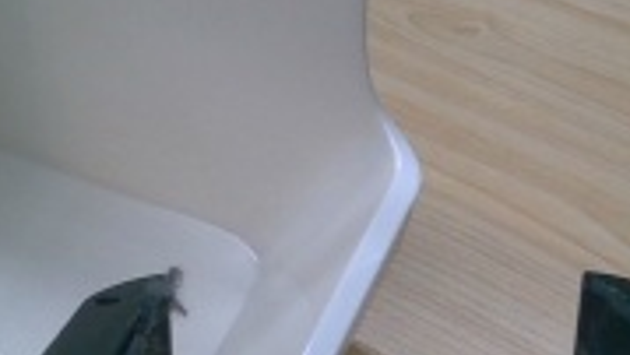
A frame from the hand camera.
Work out how far the spot at <279, 138> is from the camera's viewpoint.
1: 19.7 centimetres
2: 39.9 centimetres
3: 9.7 centimetres
1: 19.7 centimetres
which is nearer, the spot at <452, 240> or the spot at <103, 19>
1: the spot at <452, 240>
2: the spot at <103, 19>
2: the spot at <103, 19>
Which has more distance from the camera: the spot at <139, 138> or the spot at <445, 82>?
1: the spot at <139, 138>
2: the spot at <445, 82>
2: the spot at <445, 82>
